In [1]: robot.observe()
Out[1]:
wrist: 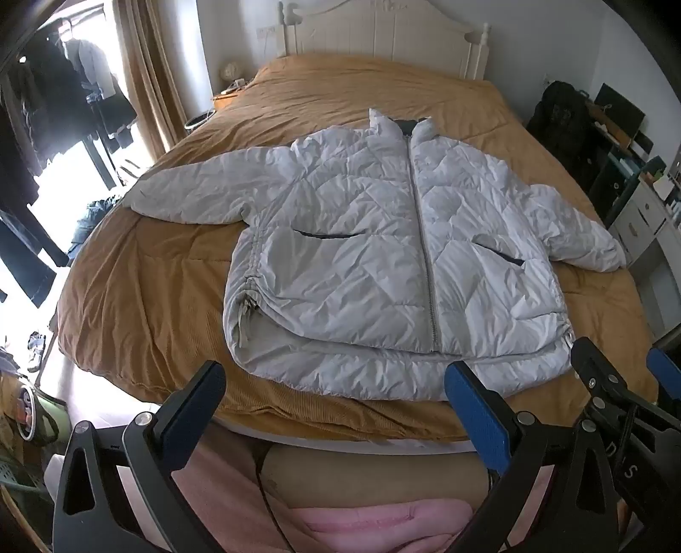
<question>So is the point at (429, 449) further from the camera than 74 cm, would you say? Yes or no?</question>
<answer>no</answer>
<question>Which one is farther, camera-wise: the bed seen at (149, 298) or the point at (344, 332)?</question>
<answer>the bed seen at (149, 298)</answer>
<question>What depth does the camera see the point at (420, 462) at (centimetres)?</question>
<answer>30.0 cm</answer>
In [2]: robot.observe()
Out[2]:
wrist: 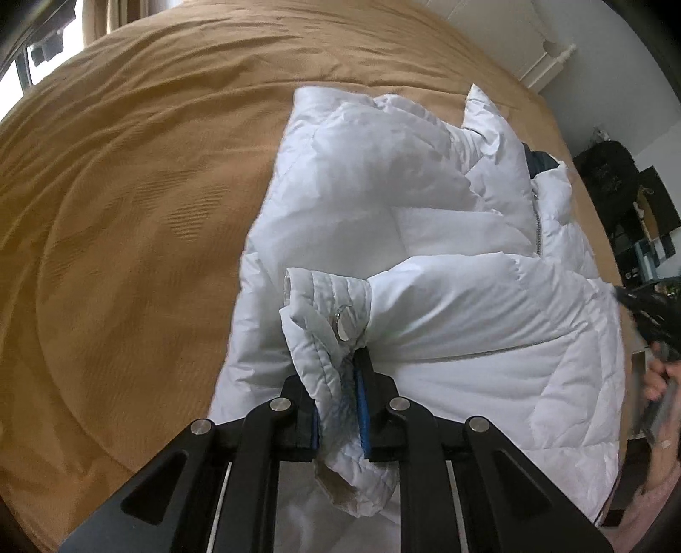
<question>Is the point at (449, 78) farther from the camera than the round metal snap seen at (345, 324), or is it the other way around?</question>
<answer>the point at (449, 78)</answer>
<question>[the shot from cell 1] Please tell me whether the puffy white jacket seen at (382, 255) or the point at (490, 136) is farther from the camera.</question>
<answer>the point at (490, 136)</answer>
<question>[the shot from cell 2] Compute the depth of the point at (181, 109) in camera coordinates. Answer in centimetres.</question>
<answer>12.2 cm</answer>
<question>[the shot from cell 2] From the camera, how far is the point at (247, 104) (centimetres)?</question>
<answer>14.3 cm</answer>
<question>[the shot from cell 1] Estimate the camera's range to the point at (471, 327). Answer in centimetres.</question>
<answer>30.9 cm</answer>
